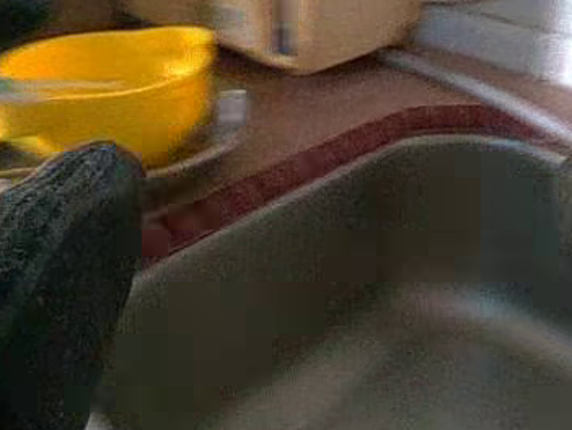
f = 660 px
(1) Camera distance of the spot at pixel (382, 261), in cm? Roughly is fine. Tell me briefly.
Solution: 45 cm from the camera.
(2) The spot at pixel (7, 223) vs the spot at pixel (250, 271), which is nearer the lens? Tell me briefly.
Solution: the spot at pixel (7, 223)
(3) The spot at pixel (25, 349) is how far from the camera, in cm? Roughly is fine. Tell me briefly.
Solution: Depth: 7 cm.
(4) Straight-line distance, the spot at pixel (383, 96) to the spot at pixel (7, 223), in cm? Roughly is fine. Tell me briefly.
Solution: Somewhere around 40 cm.
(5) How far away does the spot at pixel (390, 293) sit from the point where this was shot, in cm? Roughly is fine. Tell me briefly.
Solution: Approximately 47 cm.
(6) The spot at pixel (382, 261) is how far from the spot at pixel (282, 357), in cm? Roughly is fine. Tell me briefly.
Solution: roughly 9 cm
